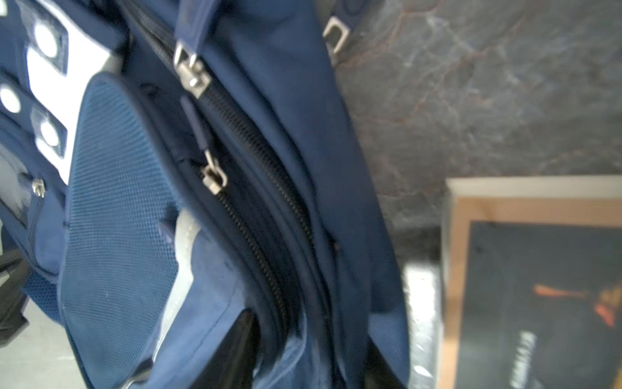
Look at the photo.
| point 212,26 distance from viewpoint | 7.5 cm |
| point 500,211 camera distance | 6.4 cm |
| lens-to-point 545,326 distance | 6.9 cm |
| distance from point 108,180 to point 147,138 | 5.2 cm |
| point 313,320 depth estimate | 8.5 cm |
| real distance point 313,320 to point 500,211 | 7.1 cm |
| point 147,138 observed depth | 9.5 cm |
